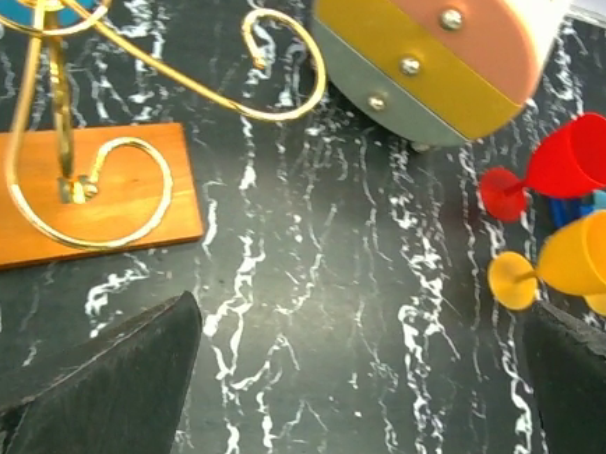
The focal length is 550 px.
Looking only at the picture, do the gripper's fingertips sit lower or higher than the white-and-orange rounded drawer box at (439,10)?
lower

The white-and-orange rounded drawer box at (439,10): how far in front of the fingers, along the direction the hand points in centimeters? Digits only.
38.8

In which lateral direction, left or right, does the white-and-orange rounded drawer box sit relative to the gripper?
right

